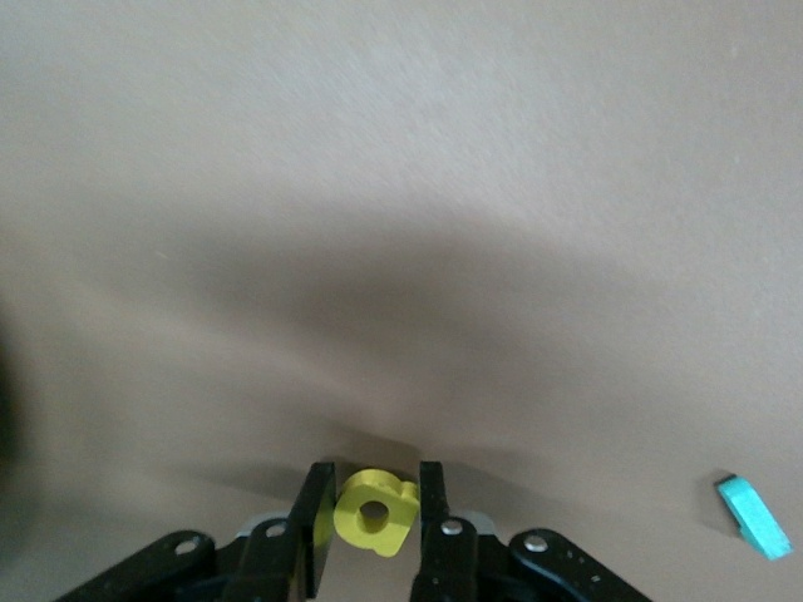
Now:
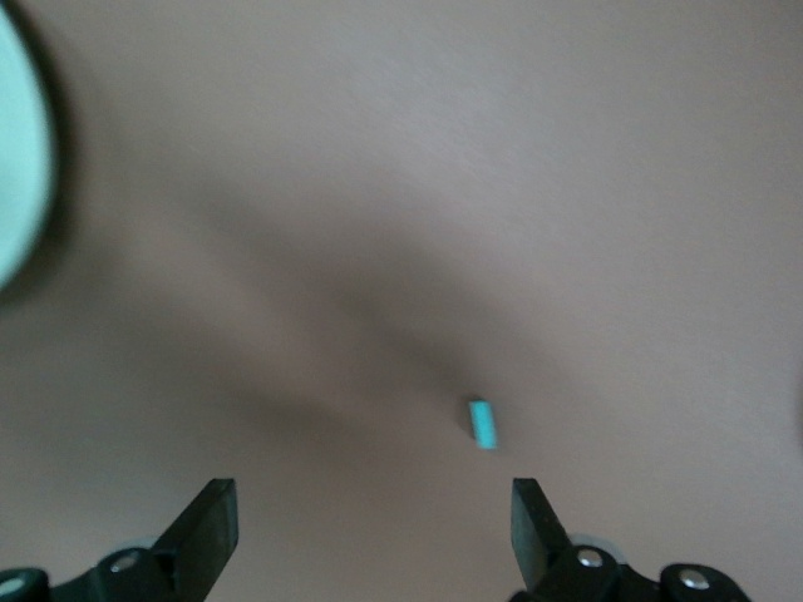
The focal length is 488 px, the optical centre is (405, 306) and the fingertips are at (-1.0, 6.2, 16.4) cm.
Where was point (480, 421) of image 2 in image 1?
[746, 515]
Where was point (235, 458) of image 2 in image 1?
out of view
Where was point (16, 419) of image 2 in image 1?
out of view
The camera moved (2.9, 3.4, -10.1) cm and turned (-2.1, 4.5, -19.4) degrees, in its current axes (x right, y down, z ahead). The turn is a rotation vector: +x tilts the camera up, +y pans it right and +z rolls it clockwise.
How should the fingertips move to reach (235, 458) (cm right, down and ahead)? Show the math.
Match in image 1: out of view, so can't triangulate
Estimated depth ≈ 28.2 cm
Right of the camera = (x - centre x) * depth / focal length = (235 - 405) * 28.2 / 488 = -9.8 cm
Down from the camera = (y - centre y) * depth / focal length = (458 - 306) * 28.2 / 488 = 8.8 cm
From the fingertips = (right, down, depth) - fingertips = (-9.8, 8.8, 28.2) - (-1.0, 6.2, 16.4) = (-8.8, 2.6, 11.8) cm
Between the fingers? no
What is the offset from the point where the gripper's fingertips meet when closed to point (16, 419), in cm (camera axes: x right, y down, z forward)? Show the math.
Match in image 1: out of view, so can't triangulate
Estimated depth ≈ 27.8 cm
Right of the camera ≈ -22.4 cm
Down from the camera ≈ 6.5 cm
From the fingertips = (right, down, depth) - fingertips = (-22.4, 6.5, 27.8) - (-1.0, 6.2, 16.4) = (-21.4, 0.3, 11.4) cm
Between the fingers? no
